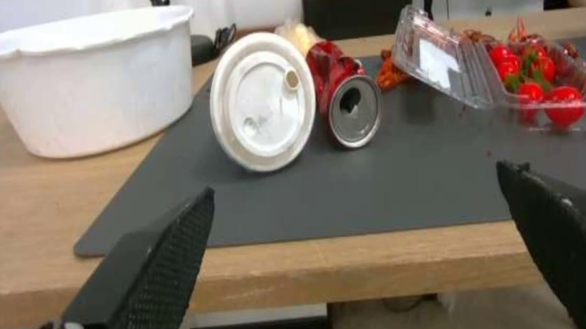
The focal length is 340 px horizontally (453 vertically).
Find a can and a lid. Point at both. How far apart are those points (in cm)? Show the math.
Can: at (347, 95), depth ≈ 31.6 cm
Lid: at (262, 93), depth ≈ 28.2 cm
Offset across the image ≈ 7.2 cm
Depth offset = 31.6 - 28.2 = 3.4 cm
Straight-line distance = √(offset across the image² + depth offset²) = √(7.2² + 3.4²) = 8.0 cm
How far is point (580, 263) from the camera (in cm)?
7.9
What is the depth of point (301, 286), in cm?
21.0
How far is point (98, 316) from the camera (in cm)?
6.7
